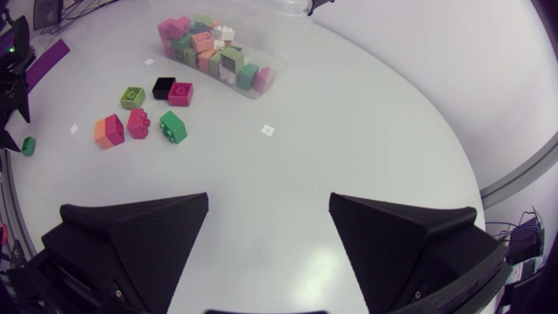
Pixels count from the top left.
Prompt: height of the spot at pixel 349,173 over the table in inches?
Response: It's 0 inches up.

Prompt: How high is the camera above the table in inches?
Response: The camera is at 9 inches.

